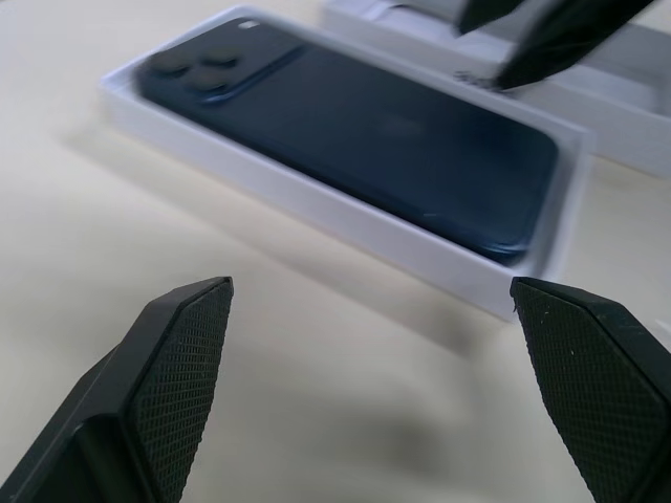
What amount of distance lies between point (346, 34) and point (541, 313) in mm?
195

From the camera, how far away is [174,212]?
14.3 centimetres

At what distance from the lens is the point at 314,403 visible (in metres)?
0.106

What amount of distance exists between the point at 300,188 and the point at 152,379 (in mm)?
89

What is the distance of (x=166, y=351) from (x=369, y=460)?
59mm

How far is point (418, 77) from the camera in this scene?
19.3 centimetres

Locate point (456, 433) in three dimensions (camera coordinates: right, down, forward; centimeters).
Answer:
(3.1, 4.6, 10.5)

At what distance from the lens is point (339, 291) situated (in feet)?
0.427

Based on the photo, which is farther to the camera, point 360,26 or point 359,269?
point 360,26

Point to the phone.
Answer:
[368, 137]

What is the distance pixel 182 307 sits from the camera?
7.4 centimetres

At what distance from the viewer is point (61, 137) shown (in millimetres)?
159

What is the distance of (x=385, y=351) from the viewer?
12.0cm

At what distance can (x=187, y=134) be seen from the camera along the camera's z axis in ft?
0.487

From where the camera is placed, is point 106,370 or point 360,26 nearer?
point 106,370

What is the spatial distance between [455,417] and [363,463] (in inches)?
1.08

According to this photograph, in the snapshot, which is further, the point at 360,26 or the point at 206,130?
the point at 360,26

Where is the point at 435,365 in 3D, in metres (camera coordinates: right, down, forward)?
(0.028, 0.032, 0.118)
